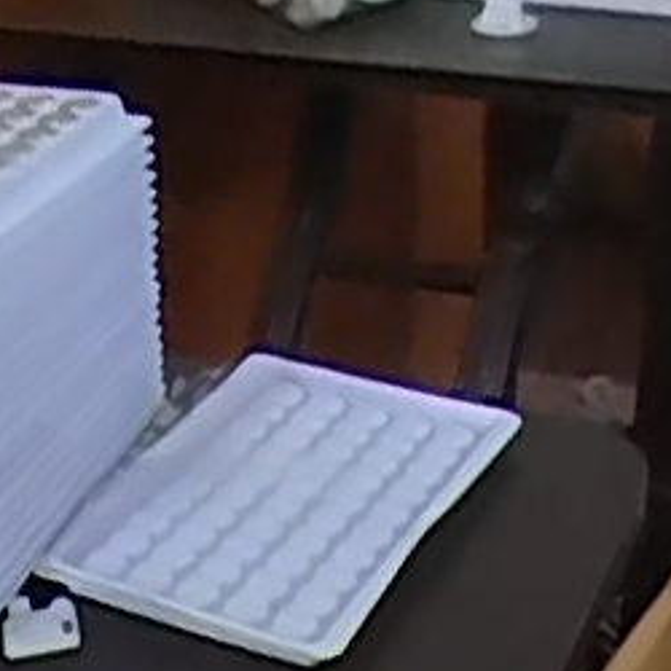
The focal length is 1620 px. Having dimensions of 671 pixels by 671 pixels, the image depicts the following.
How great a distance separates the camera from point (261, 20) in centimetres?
89.0

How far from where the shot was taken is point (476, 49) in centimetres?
83.7

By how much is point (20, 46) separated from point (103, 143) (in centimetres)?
45.6

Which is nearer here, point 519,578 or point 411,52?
point 519,578

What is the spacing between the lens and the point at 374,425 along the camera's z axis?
0.511 m

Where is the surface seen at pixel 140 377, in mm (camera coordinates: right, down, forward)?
(-61, 13, 510)

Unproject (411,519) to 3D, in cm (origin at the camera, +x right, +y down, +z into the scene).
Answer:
(2.2, 5.4, 47.5)

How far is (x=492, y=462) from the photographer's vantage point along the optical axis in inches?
19.71

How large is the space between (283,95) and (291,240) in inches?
4.89

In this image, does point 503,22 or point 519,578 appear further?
point 503,22

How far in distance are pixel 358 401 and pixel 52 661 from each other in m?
0.140

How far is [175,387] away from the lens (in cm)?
53.8

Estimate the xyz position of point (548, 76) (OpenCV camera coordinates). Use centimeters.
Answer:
(10.3, -12.4, 80.4)

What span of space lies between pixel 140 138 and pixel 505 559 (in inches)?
7.06

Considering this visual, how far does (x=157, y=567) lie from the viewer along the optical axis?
449 millimetres

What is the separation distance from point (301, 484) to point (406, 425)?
0.047 m

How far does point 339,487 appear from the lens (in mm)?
483

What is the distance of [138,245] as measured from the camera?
49.1cm

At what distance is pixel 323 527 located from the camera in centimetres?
46.8

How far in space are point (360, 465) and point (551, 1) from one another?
0.443 m
